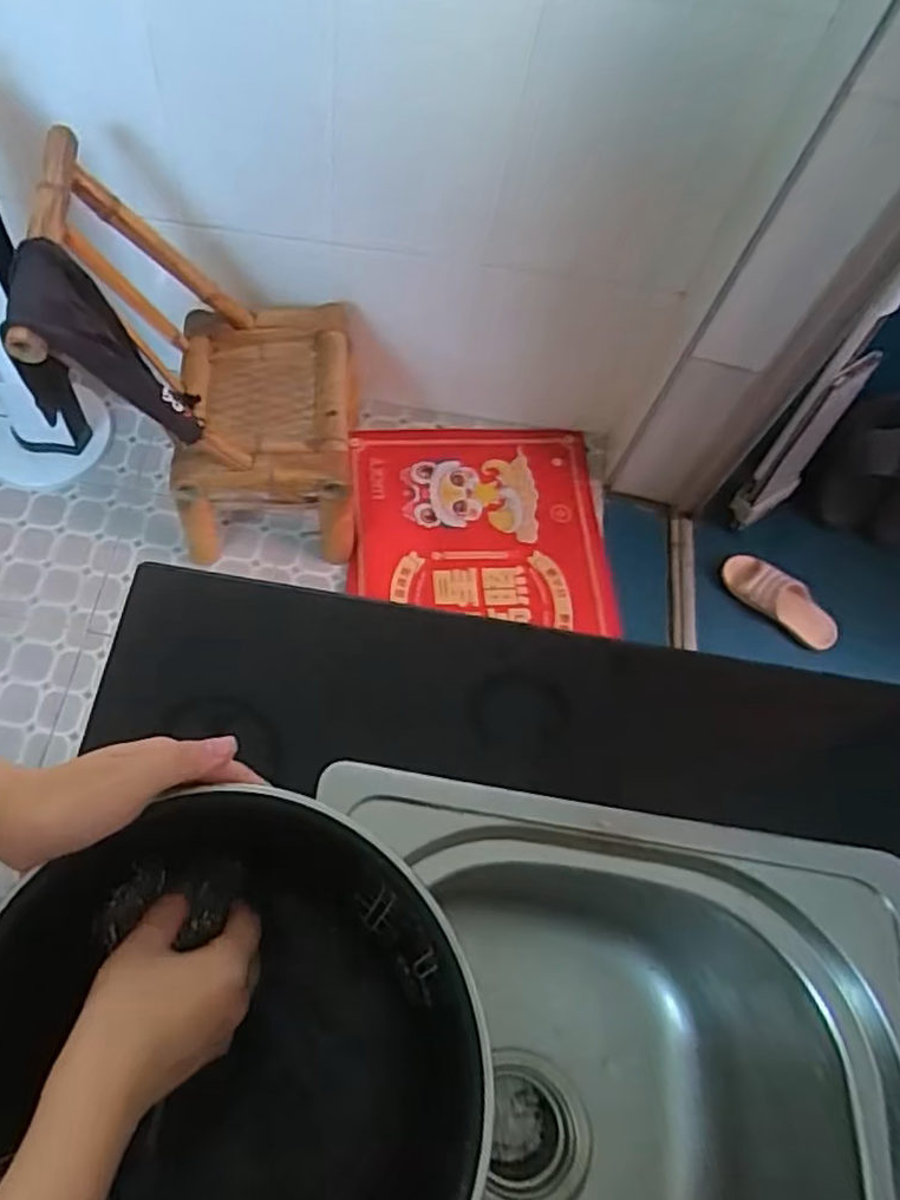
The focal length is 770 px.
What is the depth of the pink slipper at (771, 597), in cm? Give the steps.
Opposite edges: (724, 560), (838, 639)
Real size parallel to the image plane ≈ 25.0 cm
Apparent size = √((838 − 724)² + (639 − 560)²) = 139 px
Depth = focal length × real size ÷ apparent size = 770 × 25.0 ÷ 139 = 138.5 cm
